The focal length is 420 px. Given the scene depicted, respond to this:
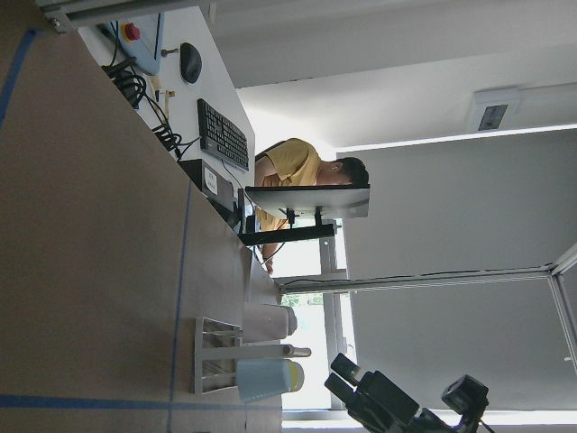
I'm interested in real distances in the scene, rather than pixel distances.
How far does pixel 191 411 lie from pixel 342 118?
222.0cm

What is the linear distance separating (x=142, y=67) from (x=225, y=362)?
0.63m

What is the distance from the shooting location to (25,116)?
16.44 inches

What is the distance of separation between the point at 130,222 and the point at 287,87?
1.94 metres

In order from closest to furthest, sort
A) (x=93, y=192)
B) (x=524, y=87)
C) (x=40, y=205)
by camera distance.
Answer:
(x=40, y=205) → (x=93, y=192) → (x=524, y=87)

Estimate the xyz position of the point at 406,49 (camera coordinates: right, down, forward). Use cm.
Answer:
(62.9, -91.2, 225.1)

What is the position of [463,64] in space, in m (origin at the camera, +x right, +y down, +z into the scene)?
(0.931, -0.822, 2.230)

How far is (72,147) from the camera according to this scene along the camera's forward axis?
0.48m

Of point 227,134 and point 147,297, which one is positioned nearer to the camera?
point 147,297

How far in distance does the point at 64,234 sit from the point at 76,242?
0.069ft

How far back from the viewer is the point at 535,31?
7.083ft

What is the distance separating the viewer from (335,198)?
1.12 metres

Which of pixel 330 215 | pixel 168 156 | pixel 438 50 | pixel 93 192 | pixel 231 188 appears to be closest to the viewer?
pixel 93 192

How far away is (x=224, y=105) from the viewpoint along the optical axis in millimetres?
1423

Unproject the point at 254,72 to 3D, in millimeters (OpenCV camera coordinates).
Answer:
(-194, -827, 2371)

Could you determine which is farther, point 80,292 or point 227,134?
point 227,134

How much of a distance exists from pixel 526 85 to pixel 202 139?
2.09 m

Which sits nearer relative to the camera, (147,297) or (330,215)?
(147,297)

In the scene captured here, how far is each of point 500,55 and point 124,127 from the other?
2.19 m

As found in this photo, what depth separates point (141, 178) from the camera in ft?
2.07

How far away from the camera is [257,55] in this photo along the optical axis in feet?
7.86

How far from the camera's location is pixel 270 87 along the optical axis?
235.9cm

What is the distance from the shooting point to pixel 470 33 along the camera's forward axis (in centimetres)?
221.7
